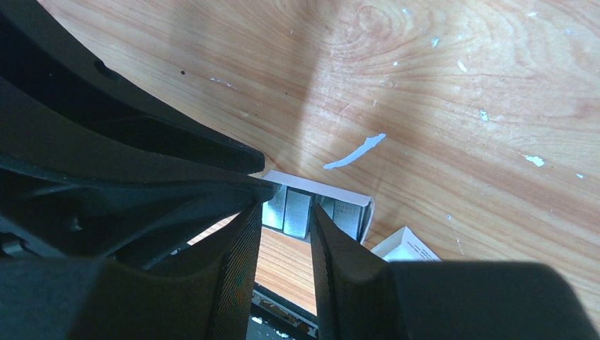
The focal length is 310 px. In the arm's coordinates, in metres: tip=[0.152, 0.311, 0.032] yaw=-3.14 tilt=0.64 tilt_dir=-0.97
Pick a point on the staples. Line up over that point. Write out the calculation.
Staples: at (297, 212)
Where the gripper would land: (289, 204)
Error right in the image ≈ 0.005 m
Error up in the image ≈ -0.003 m
Image right, in the arm's axes = (cos(yaw), sin(yaw)) = (cos(-3.14), sin(-3.14)) = (-1.000, -0.002)
Image up, in the arm's axes = (-sin(yaw), cos(yaw)) = (0.002, -1.000)
Move = error right × image right + error up × image up = 0.005 × (-1.000, -0.002) + (-0.003) × (0.002, -1.000) = (-0.005, 0.003) m
Target = tip + move = (0.152, 0.311) + (-0.005, 0.003) = (0.147, 0.314) m
Length of the move = √((-0.005)² + 0.003²) = 0.006 m
Lined up already (within 0.02 m)? 0.006 < 0.02, so yes
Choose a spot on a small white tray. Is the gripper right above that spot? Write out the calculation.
Small white tray: at (318, 186)
Where the gripper would land: (289, 204)
Error right in the image ≈ 0.013 m
Error up in the image ≈ 0.009 m
Image right, in the arm's axes = (cos(yaw), sin(yaw)) = (cos(-3.14), sin(-3.14)) = (-1.000, -0.002)
Image up, in the arm's axes = (-sin(yaw), cos(yaw)) = (0.002, -1.000)
Move = error right × image right + error up × image up = 0.013 × (-1.000, -0.002) + 0.009 × (0.002, -1.000) = (-0.013, -0.009) m
Target = tip + move = (0.152, 0.311) + (-0.013, -0.009) = (0.139, 0.302) m
Length of the move = √((-0.013)² + (-0.009)²) = 0.016 m
Lined up (within 0.02 m)? 0.016 < 0.02, so yes
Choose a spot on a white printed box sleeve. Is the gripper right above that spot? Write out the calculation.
White printed box sleeve: at (407, 248)
Where the gripper would land: (289, 204)
Error right in the image ≈ 0.058 m
Error up in the image ≈ -0.010 m
Image right, in the arm's axes = (cos(yaw), sin(yaw)) = (cos(-3.14), sin(-3.14)) = (-1.000, -0.002)
Image up, in the arm's axes = (-sin(yaw), cos(yaw)) = (0.002, -1.000)
Move = error right × image right + error up × image up = 0.058 × (-1.000, -0.002) + (-0.010) × (0.002, -1.000) = (-0.058, 0.010) m
Target = tip + move = (0.152, 0.311) + (-0.058, 0.010) = (0.094, 0.321) m
Length of the move = √((-0.058)² + 0.010²) = 0.059 m
Lined up (within 0.02 m)? 0.059 ≥ 0.02, so no
